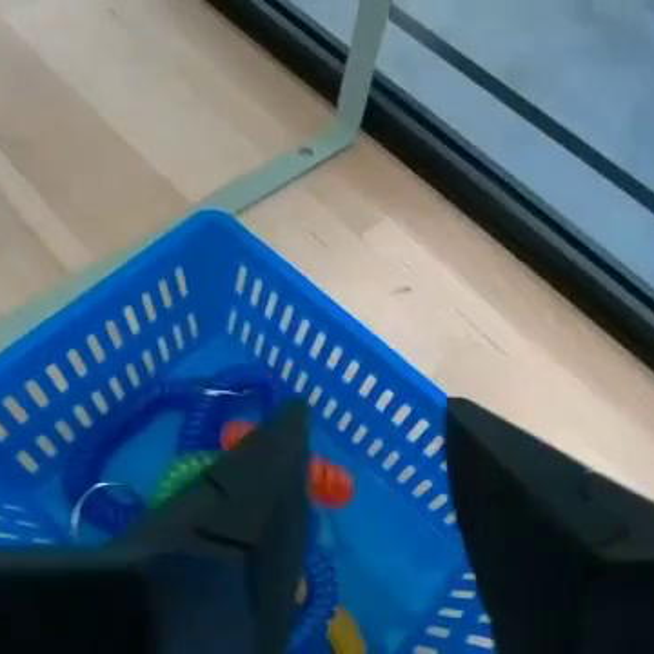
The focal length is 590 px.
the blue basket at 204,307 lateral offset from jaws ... left by 55 millimetres
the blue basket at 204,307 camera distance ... 211 millimetres
